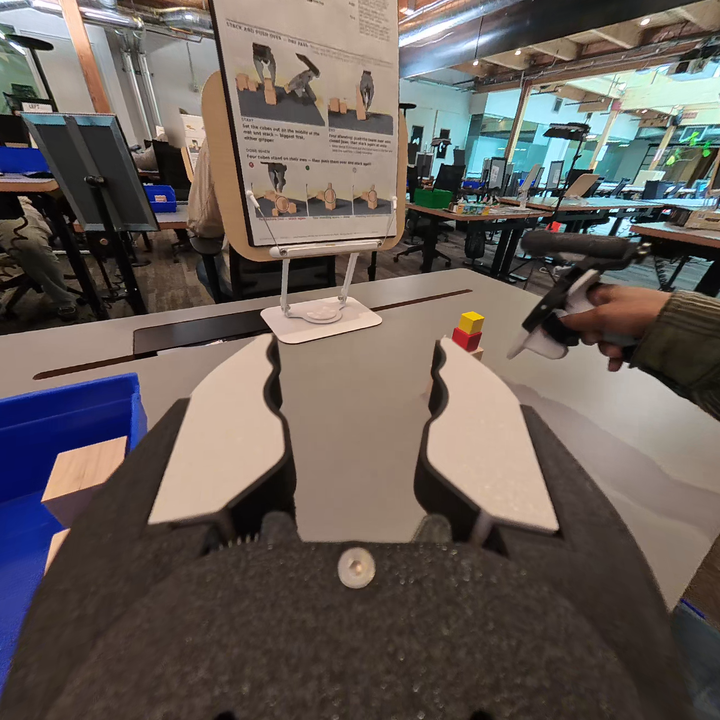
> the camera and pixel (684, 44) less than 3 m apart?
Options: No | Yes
No
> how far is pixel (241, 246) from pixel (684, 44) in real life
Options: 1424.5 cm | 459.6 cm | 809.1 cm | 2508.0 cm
809.1 cm
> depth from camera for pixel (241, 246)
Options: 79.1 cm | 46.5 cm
46.5 cm
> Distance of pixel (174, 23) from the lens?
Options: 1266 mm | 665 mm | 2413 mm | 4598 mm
4598 mm
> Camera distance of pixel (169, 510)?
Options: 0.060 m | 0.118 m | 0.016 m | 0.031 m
0.060 m
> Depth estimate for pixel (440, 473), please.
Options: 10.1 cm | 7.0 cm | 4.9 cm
7.0 cm
